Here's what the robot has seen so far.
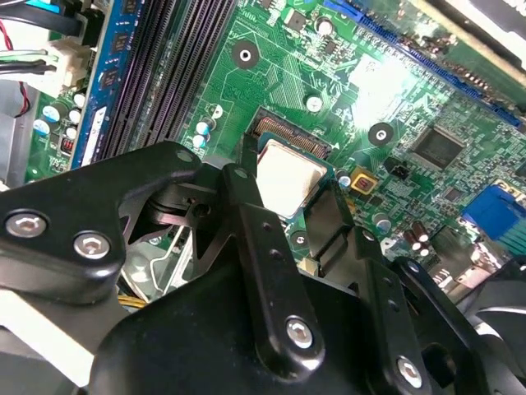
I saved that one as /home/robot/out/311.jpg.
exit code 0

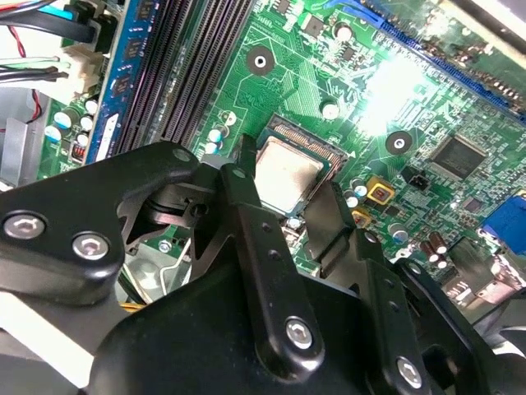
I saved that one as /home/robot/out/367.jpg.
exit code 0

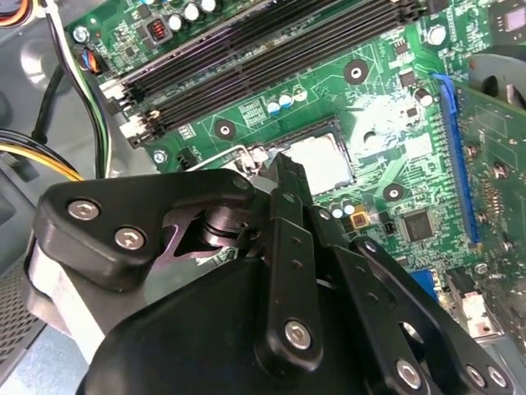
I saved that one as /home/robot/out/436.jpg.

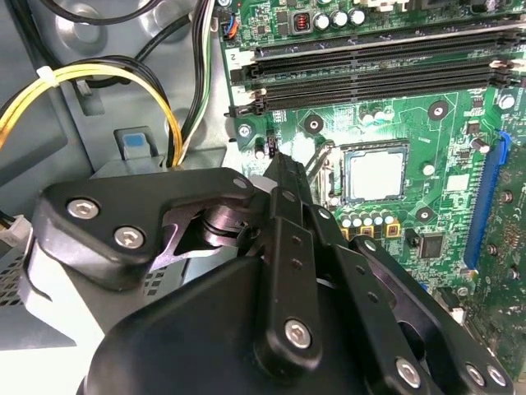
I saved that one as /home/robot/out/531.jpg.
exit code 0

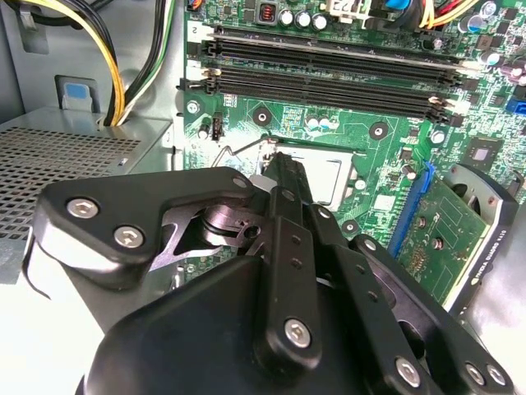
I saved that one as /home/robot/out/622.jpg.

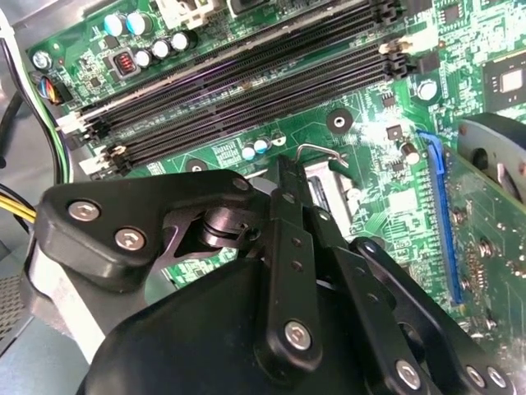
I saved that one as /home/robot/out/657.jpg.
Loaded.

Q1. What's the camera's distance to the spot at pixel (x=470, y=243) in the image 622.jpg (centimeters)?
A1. It's 16.8 cm away.

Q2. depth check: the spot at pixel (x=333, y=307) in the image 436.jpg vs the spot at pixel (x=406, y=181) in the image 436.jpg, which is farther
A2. My answer is the spot at pixel (x=406, y=181) in the image 436.jpg.

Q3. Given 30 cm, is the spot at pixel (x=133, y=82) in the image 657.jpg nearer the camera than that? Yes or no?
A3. Yes.

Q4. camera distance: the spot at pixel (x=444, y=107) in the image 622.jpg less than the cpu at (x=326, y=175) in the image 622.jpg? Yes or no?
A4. Yes.

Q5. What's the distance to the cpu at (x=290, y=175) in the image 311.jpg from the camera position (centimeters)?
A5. Maybe 14.8 cm.

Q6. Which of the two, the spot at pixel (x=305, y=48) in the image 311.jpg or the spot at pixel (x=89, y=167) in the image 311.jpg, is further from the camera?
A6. It's the spot at pixel (x=305, y=48) in the image 311.jpg.

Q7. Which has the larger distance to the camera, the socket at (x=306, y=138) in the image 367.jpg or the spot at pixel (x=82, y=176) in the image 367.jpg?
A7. The more distant is the socket at (x=306, y=138) in the image 367.jpg.

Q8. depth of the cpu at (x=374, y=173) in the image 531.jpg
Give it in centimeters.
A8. That's 21.2 cm.

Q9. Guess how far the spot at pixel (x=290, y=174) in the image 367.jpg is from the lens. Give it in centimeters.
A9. The spot at pixel (x=290, y=174) in the image 367.jpg sits about 16.1 cm away.

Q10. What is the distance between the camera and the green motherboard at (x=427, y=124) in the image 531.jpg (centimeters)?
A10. It's 20.2 cm away.

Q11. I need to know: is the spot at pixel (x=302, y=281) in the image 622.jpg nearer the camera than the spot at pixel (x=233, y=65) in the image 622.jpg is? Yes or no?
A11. Yes.

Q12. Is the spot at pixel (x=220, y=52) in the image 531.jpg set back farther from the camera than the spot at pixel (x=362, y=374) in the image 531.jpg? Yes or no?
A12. Yes.

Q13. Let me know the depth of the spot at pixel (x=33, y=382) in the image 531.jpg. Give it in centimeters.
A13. It's about 10.2 cm away.

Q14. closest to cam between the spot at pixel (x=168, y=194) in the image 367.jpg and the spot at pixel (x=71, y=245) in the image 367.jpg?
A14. The spot at pixel (x=71, y=245) in the image 367.jpg.

